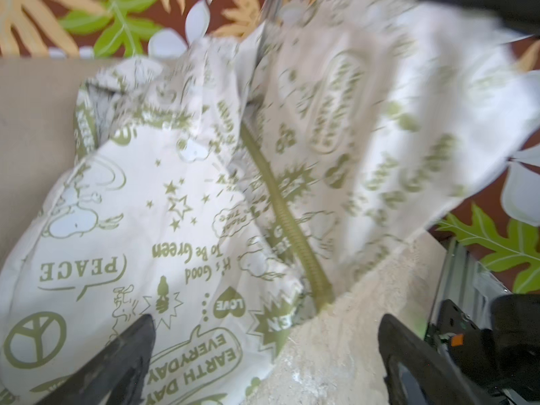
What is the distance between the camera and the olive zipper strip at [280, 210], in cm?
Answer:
21.7
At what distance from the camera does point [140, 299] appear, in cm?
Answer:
17.6
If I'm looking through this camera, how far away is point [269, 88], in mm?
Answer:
259
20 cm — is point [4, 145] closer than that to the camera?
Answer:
No.
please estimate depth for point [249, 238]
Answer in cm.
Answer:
22.0
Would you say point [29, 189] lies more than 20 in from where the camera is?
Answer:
No.
